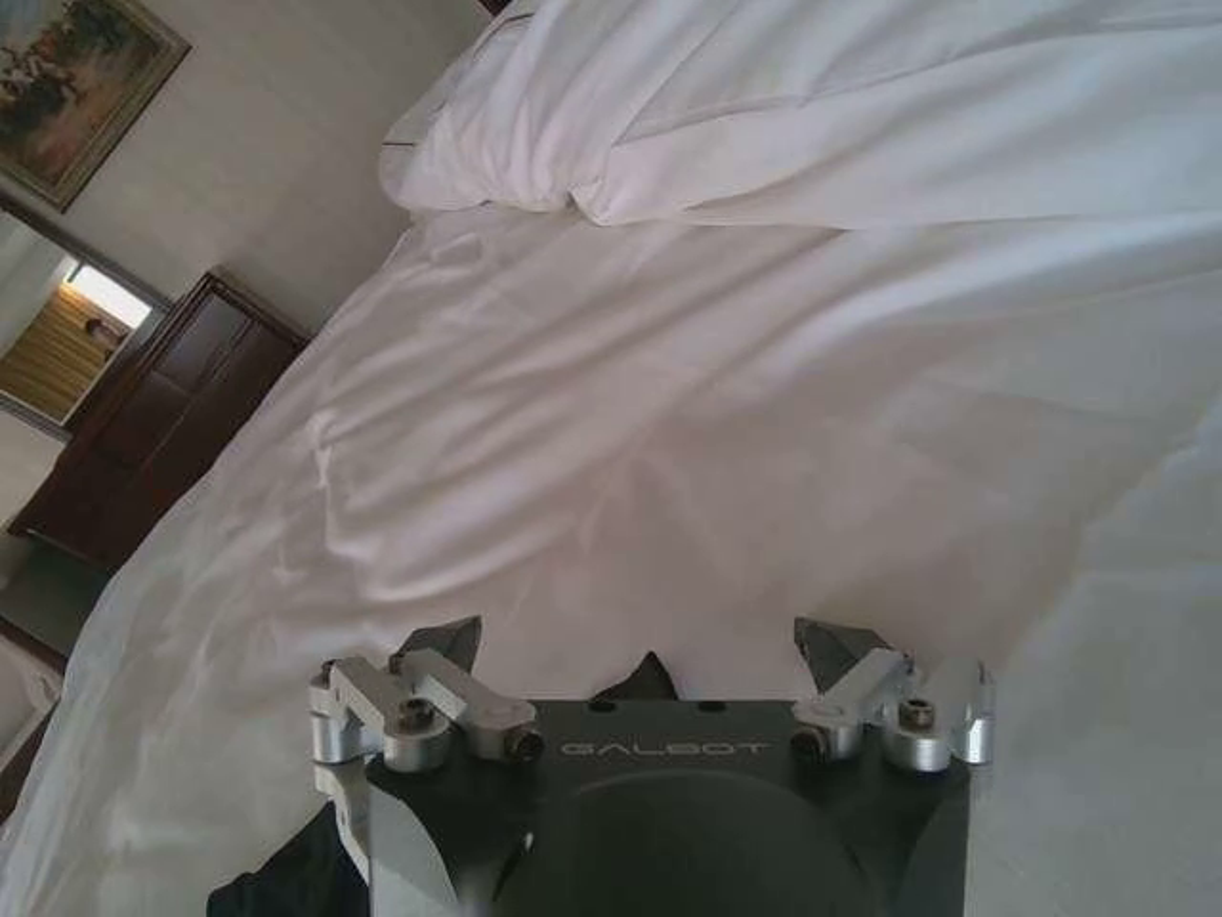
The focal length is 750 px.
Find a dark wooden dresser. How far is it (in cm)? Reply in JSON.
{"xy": [159, 419], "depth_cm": 273.8}
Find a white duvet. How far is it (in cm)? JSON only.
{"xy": [860, 344], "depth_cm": 26.6}
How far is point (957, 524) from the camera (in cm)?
20.0
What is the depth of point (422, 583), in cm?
46.2
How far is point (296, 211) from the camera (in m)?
3.12
